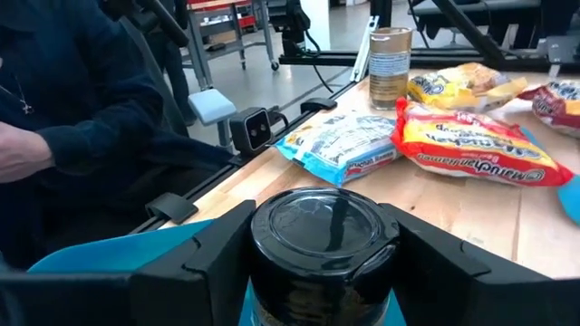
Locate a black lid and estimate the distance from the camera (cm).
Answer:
(322, 230), 8.4 cm

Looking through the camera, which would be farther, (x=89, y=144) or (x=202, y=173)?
(x=202, y=173)

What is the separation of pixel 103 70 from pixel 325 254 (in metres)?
0.615

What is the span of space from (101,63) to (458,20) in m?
0.666

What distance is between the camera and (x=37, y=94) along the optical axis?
1.546 feet

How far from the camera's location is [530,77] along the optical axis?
0.505 m

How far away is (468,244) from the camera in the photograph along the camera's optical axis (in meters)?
0.071

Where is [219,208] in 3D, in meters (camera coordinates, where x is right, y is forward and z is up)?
(-0.071, 0.297, -0.045)

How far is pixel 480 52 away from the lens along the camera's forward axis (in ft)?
1.831

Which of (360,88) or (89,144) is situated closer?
(89,144)

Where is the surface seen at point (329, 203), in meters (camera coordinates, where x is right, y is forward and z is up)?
(0.013, 0.096, -0.013)

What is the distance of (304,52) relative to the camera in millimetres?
787

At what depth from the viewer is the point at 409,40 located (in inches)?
16.19

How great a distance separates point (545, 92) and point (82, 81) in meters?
0.700

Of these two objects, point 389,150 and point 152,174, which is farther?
point 152,174

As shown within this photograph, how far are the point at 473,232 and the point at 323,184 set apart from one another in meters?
0.139

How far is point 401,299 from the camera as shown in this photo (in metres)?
0.086

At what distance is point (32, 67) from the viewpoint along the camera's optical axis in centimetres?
46.1
